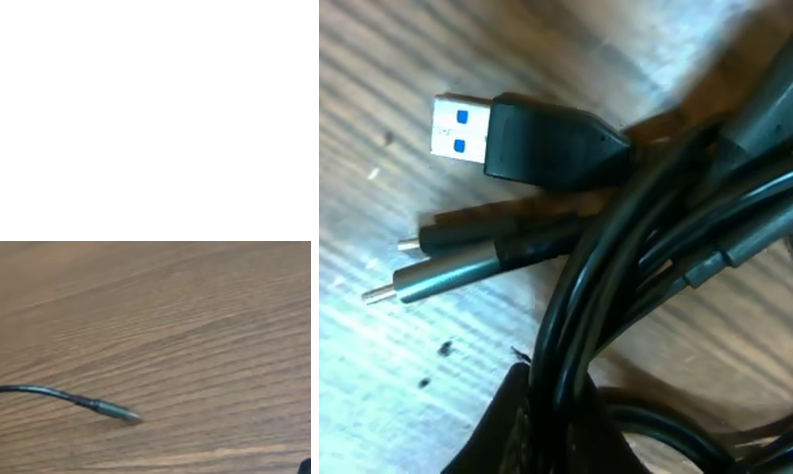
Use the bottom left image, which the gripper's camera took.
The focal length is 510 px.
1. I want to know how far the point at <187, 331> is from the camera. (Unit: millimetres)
I'd say 399 mm.
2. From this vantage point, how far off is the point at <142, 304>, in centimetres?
Around 45.0 cm.
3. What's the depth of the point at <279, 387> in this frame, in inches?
Depth: 13.0 in.
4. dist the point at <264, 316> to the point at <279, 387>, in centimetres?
Best guess: 7.1 cm.
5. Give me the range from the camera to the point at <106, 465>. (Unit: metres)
I'd estimate 0.327 m.
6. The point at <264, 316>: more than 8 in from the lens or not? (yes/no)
yes
